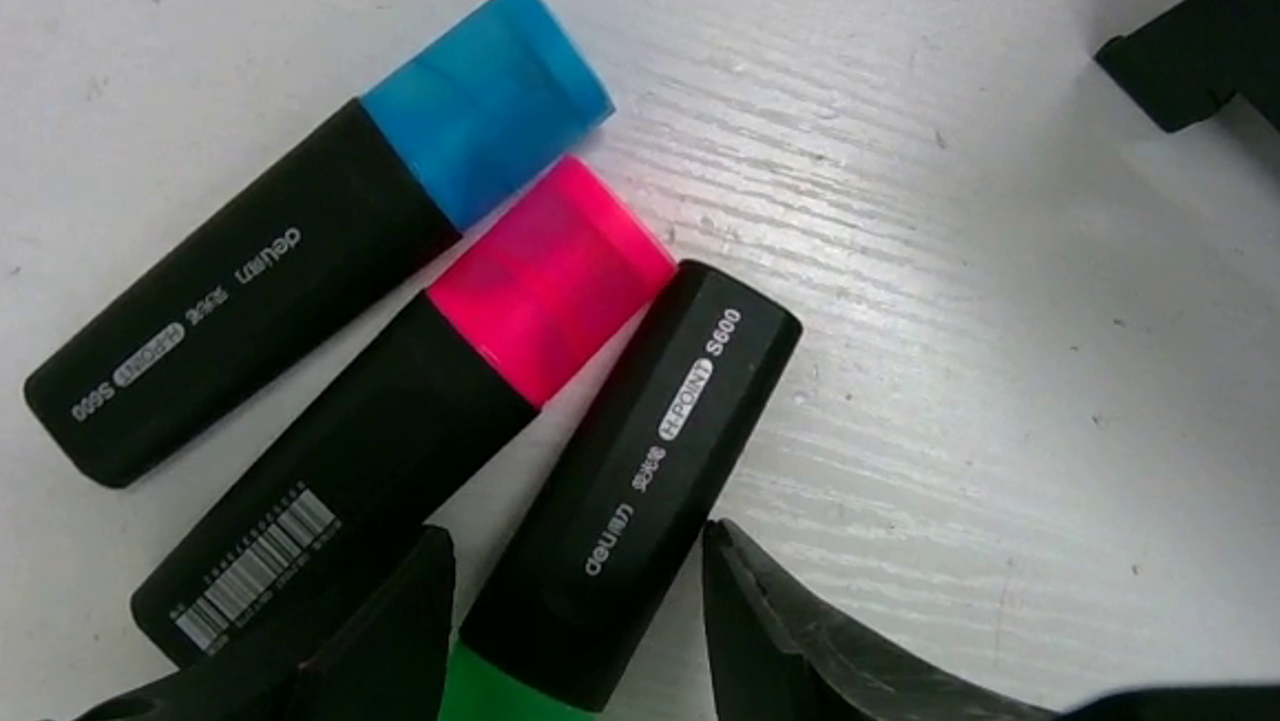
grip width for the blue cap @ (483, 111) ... 3 centimetres.
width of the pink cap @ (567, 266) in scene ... 3 centimetres.
